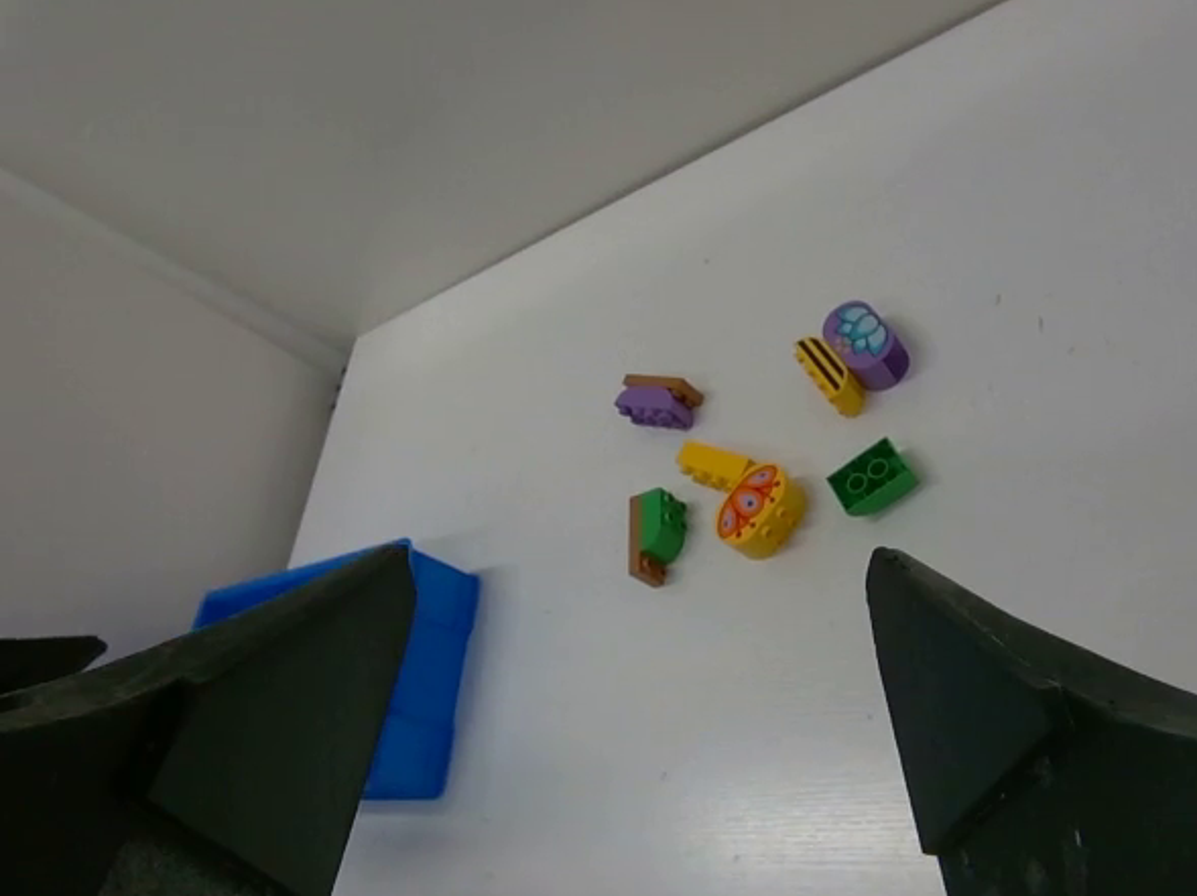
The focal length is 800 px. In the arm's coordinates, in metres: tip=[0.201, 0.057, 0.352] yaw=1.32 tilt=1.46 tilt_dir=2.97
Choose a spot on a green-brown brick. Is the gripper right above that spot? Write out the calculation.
Green-brown brick: pixel (655, 533)
Spot straight below the gripper: (1071, 809)
Error right in the image ≈ -0.224 m
Error up in the image ≈ 0.202 m
Image right, in the arm's axes = (cos(yaw), sin(yaw)) = (cos(1.32), sin(1.32)) = (0.248, 0.969)
Image up, in the arm's axes = (-sin(yaw), cos(yaw)) = (-0.969, 0.248)
Move = error right * image right + error up * image up = -0.224 * (0.248, 0.969) + 0.202 * (-0.969, 0.248) = (-0.251, -0.167) m
Target = tip + move = (0.201, 0.057) + (-0.251, -0.167) = (-0.050, -0.110) m
Length of the move = sqrt((-0.251)^2 + (-0.167)^2) = 0.301 m
Lined up (within 0.02 m)? 0.301 >= 0.02, so no
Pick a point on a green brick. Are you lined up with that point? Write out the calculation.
Green brick: pixel (874, 478)
Spot straight below the gripper: (1071, 809)
Error right in the image ≈ -0.063 m
Error up in the image ≈ 0.198 m
Image right, in the arm's axes = (cos(yaw), sin(yaw)) = (cos(1.32), sin(1.32)) = (0.248, 0.969)
Image up, in the arm's axes = (-sin(yaw), cos(yaw)) = (-0.969, 0.248)
Move = error right * image right + error up * image up = -0.063 * (0.248, 0.969) + 0.198 * (-0.969, 0.248) = (-0.207, -0.012) m
Target = tip + move = (0.201, 0.057) + (-0.207, -0.012) = (-0.006, 0.045) m
Length of the move = sqrt((-0.207)^2 + (-0.012)^2) = 0.207 m
Lined up (within 0.02 m)? 0.207 >= 0.02, so no
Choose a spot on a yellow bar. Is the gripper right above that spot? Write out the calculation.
Yellow bar: pixel (710, 464)
Spot straight below the gripper: (1071, 809)
Error right in the image ≈ -0.176 m
Error up in the image ≈ 0.242 m
Image right, in the arm's axes = (cos(yaw), sin(yaw)) = (cos(1.32), sin(1.32)) = (0.248, 0.969)
Image up, in the arm's axes = (-sin(yaw), cos(yaw)) = (-0.969, 0.248)
Move = error right * image right + error up * image up = -0.176 * (0.248, 0.969) + 0.242 * (-0.969, 0.248) = (-0.278, -0.111) m
Target = tip + move = (0.201, 0.057) + (-0.278, -0.111) = (-0.077, -0.054) m
Length of the move = sqrt((-0.278)^2 + (-0.111)^2) = 0.299 m
Lined up (within 0.02 m)? 0.299 >= 0.02, so no
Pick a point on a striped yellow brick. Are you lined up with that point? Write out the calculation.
Striped yellow brick: pixel (826, 374)
Spot straight below the gripper: (1071, 809)
Error right in the image ≈ -0.081 m
Error up in the image ≈ 0.281 m
Image right, in the arm's axes = (cos(yaw), sin(yaw)) = (cos(1.32), sin(1.32)) = (0.248, 0.969)
Image up, in the arm's axes = (-sin(yaw), cos(yaw)) = (-0.969, 0.248)
Move = error right * image right + error up * image up = -0.081 * (0.248, 0.969) + 0.281 * (-0.969, 0.248) = (-0.292, -0.009) m
Target = tip + move = (0.201, 0.057) + (-0.292, -0.009) = (-0.091, 0.048) m
Length of the move = sqrt((-0.292)^2 + (-0.009)^2) = 0.292 m
Lined up (within 0.02 m)? 0.292 >= 0.02, so no
